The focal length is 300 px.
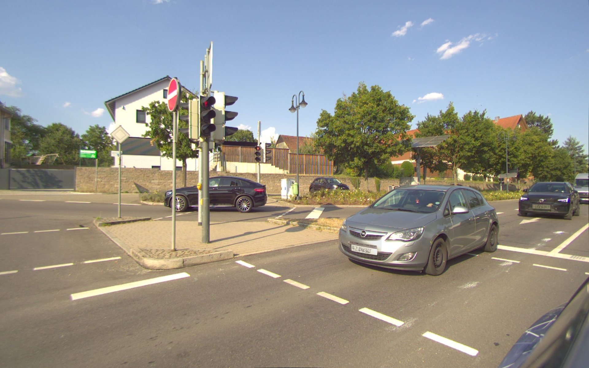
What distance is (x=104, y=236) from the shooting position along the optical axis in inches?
303

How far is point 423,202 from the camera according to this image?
6.76 m

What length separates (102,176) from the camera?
26785 millimetres

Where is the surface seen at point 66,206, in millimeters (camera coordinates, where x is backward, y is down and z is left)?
(-14646, 1190, 10795)

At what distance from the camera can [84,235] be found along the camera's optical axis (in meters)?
7.75

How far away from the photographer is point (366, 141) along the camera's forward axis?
21.2 m

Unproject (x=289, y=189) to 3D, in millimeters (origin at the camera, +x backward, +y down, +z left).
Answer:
(-19614, 595, 66)

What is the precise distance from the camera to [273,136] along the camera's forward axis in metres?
45.9

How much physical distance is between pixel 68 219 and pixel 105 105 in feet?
86.1

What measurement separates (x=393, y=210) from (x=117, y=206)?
14.1m

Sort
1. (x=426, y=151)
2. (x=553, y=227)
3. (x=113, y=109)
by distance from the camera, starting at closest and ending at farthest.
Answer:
(x=553, y=227) → (x=426, y=151) → (x=113, y=109)

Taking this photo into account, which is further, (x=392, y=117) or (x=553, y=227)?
(x=392, y=117)

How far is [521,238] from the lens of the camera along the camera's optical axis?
26.5 ft

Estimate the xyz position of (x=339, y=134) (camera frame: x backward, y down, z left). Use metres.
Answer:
(-22.15, -3.24, -3.58)

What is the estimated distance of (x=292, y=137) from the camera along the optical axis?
60.4 metres

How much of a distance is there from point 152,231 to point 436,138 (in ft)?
71.9

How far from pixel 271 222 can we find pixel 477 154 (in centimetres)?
2572

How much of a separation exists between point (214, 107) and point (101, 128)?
82.0 meters

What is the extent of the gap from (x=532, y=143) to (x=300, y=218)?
40.9 metres

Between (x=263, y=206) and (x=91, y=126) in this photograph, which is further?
(x=91, y=126)

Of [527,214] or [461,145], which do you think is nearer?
[527,214]

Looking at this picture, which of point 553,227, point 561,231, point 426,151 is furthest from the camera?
point 426,151

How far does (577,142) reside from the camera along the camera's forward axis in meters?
63.1
